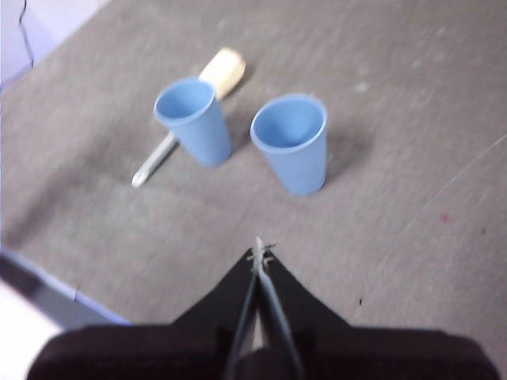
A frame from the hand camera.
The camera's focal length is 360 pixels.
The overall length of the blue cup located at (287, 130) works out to 0.117 m.
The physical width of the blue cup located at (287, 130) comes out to 0.077 m.
